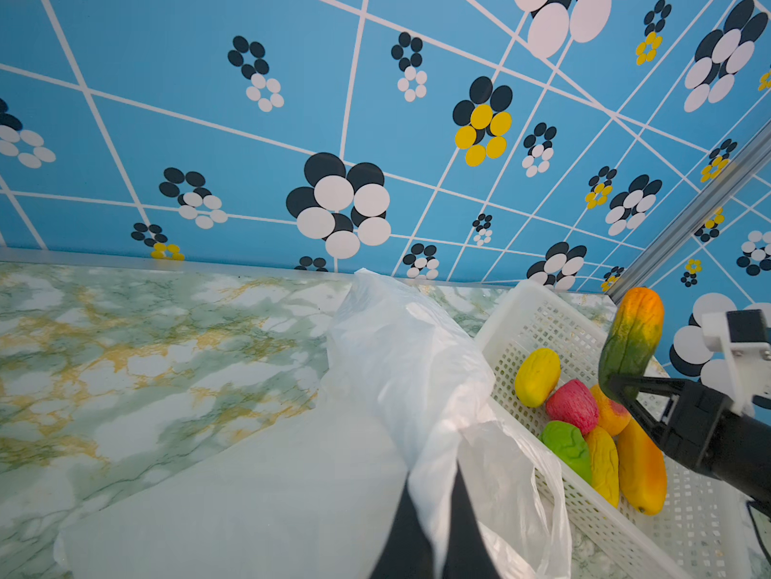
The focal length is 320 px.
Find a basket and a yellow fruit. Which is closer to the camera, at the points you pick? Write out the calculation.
Basket: at (689, 541), depth ≈ 38.3 cm
Yellow fruit: at (538, 372), depth ≈ 48.1 cm
Depths: 38.3 < 48.1
Closer: basket
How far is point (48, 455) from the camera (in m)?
0.278
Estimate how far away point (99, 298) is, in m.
0.376
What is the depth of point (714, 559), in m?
0.350
